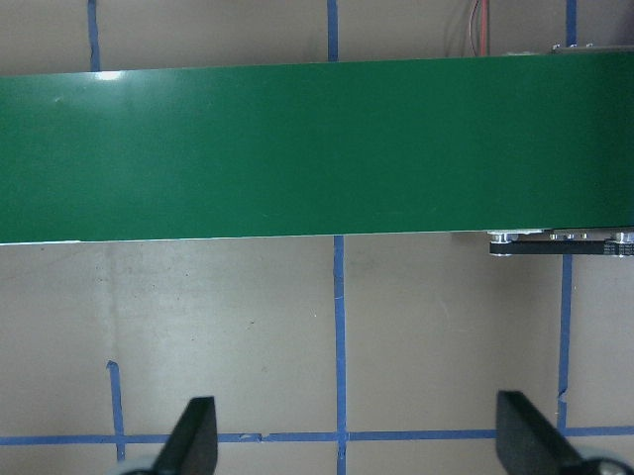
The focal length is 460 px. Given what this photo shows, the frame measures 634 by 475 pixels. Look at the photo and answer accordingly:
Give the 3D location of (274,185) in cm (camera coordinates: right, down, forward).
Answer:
(-3.9, -4.6, 40.6)

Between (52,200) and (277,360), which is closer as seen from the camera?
(52,200)

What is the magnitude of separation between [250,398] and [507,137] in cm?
37.0

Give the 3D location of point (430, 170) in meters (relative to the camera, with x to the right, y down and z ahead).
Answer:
(0.097, -0.058, 0.401)

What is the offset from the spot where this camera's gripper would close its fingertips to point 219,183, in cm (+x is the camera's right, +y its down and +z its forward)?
(-10.0, -10.5, 24.7)

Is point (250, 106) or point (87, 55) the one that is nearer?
point (250, 106)

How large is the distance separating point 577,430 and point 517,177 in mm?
301

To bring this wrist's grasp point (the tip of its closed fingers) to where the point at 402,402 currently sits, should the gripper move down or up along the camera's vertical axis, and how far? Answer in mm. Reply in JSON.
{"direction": "down", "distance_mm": 121}

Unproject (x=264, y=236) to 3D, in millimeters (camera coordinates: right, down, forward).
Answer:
(-49, -1, 409)

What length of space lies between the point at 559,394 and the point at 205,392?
1.255 ft

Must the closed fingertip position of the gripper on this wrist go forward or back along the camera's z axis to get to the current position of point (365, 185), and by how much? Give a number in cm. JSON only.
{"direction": "forward", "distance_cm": 24.3}

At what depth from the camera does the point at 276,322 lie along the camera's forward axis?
1.617 feet

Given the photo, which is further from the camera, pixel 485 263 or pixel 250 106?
pixel 485 263

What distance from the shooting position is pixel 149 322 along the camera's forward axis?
1.627 feet

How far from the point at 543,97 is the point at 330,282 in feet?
0.86

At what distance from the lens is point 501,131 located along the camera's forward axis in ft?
1.30

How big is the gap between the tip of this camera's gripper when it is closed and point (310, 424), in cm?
37.5

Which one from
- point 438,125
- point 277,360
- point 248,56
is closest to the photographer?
point 438,125

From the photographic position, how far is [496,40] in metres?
0.46

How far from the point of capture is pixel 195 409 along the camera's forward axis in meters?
0.14

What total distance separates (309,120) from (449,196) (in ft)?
0.46

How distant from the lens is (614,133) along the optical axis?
0.40 metres

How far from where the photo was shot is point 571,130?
0.40 meters

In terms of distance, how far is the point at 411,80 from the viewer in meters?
0.39

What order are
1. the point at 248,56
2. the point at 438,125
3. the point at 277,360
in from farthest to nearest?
the point at 277,360
the point at 248,56
the point at 438,125

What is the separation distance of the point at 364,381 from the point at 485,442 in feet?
0.49

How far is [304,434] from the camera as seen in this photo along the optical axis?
50.5 cm
